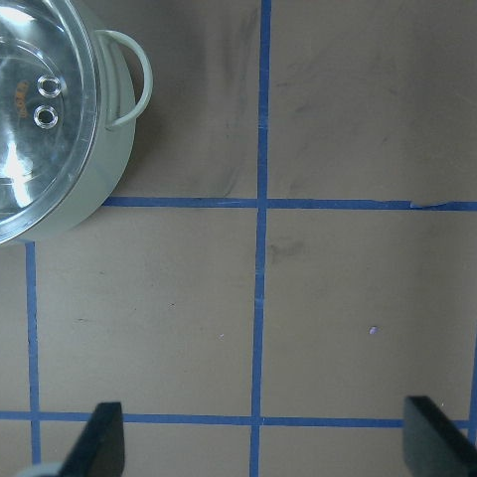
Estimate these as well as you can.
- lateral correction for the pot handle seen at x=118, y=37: Left
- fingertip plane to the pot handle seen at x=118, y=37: 202 millimetres
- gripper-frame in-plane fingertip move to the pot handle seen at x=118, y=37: Left by 93 millimetres and up by 191 millimetres
